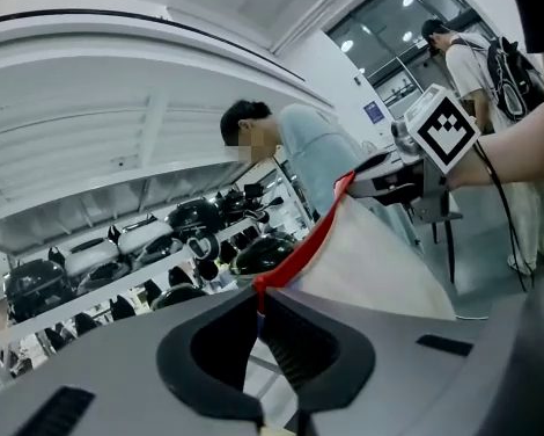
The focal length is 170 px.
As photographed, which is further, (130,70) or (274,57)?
(274,57)

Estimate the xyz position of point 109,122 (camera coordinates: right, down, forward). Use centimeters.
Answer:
(-158.4, -91.3, 114.0)

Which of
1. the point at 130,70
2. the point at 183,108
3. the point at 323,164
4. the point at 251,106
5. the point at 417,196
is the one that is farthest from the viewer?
the point at 183,108

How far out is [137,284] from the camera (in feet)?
1.759

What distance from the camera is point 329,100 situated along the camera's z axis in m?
3.620

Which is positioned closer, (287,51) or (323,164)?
(323,164)

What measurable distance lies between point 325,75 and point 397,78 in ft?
5.591

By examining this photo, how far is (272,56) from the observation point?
11.230 feet

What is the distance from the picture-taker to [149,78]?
847mm

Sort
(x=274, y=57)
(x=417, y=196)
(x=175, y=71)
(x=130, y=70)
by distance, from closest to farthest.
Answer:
(x=417, y=196) < (x=130, y=70) < (x=175, y=71) < (x=274, y=57)

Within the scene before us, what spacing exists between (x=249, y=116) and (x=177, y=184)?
0.765m

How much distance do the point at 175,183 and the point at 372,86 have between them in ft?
14.628

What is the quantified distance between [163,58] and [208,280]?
1689 millimetres

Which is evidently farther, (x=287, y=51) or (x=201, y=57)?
(x=287, y=51)

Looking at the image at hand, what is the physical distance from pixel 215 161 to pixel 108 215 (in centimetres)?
80.1

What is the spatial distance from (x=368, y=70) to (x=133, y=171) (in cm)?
498.4

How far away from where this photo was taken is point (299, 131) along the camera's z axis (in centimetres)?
41.7

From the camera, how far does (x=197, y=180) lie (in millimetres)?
1168

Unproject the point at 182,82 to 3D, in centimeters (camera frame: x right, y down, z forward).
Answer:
(-71.1, -108.7, 106.1)

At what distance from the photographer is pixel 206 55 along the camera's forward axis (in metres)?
1.105

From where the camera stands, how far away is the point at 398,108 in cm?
305.7

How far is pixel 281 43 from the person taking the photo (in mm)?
3210

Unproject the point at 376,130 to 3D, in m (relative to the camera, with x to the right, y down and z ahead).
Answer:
(2.371, -1.885, 3.339)
